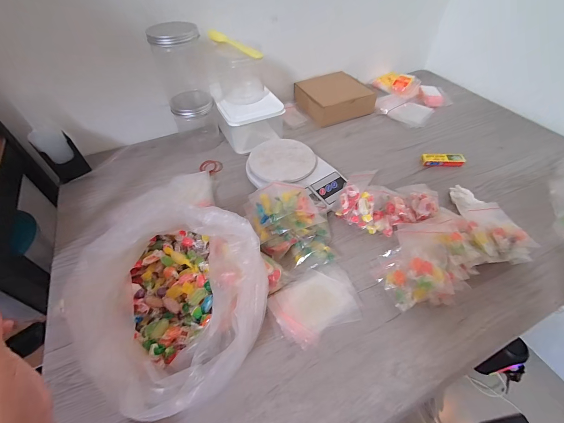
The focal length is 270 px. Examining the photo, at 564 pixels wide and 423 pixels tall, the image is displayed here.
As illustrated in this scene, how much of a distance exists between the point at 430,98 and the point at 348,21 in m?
0.431

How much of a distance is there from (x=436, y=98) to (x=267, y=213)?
0.637m

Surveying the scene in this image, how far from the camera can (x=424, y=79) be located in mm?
920

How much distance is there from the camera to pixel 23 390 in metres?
0.195

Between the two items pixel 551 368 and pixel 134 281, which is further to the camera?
pixel 551 368

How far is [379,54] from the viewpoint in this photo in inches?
38.55

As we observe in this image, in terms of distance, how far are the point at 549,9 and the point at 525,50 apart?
0.094 m

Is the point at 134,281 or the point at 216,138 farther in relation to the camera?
the point at 216,138

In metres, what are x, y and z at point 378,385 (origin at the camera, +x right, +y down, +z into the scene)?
(0.113, 0.204, 0.318)

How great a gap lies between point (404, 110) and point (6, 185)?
85.9 cm

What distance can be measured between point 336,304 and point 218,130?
48.1cm

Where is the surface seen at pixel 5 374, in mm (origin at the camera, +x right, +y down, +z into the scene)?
(-194, 115, 191)

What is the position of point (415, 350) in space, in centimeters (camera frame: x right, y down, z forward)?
(17.1, 17.8, 34.6)

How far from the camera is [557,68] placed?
0.644 m

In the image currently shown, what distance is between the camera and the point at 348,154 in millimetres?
620

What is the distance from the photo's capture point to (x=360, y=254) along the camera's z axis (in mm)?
434

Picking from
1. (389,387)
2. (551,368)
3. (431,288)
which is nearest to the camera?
(389,387)

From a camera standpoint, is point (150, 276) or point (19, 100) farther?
point (19, 100)

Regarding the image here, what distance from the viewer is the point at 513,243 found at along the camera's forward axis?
0.384 m

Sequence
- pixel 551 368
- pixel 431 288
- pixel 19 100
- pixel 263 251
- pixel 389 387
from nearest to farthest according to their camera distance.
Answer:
1. pixel 389 387
2. pixel 431 288
3. pixel 263 251
4. pixel 19 100
5. pixel 551 368

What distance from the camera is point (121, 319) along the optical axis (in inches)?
12.32

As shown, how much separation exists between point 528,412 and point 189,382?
1183 millimetres

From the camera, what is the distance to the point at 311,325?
362 mm
